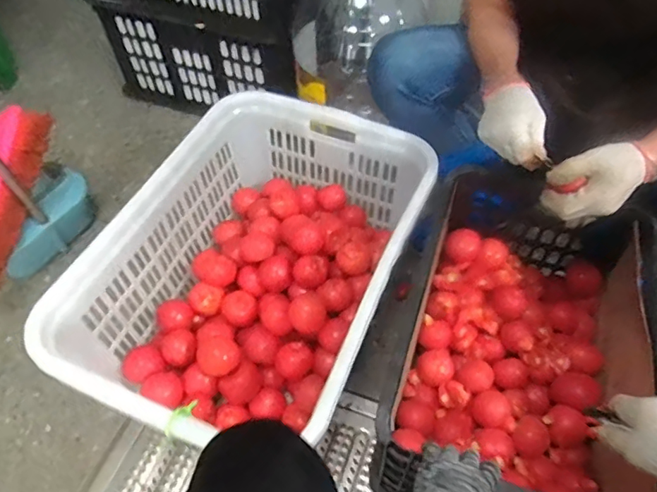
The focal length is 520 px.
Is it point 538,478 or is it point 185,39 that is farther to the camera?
point 185,39

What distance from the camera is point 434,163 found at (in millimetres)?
837

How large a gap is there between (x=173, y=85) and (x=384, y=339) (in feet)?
2.620

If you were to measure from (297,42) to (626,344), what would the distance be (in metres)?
0.762

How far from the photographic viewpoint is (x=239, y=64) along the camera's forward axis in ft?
3.791

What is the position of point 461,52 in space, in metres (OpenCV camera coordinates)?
(0.214, -0.311, 0.832)

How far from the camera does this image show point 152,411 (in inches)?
24.21

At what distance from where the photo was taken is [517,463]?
0.743 m

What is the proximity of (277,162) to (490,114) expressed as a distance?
0.444 metres

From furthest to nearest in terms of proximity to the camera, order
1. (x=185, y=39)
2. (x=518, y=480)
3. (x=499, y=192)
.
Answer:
(x=185, y=39), (x=499, y=192), (x=518, y=480)

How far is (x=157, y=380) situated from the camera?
820 mm

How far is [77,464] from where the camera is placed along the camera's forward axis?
0.832 metres

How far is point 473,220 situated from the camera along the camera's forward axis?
948 millimetres

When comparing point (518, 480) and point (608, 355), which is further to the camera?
point (608, 355)

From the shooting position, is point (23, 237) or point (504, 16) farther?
point (23, 237)

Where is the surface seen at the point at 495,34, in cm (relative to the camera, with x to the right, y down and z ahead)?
(25.6, -32.5, 79.4)

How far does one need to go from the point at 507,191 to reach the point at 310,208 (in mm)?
359

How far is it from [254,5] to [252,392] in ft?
2.383

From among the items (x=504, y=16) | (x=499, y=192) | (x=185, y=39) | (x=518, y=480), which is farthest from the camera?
(x=185, y=39)

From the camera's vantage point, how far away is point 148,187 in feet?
2.681

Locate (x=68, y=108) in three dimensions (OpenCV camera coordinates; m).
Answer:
(-0.642, -0.339, 1.329)

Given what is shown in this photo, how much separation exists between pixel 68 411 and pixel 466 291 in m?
0.684

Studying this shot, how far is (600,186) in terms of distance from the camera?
2.058 feet
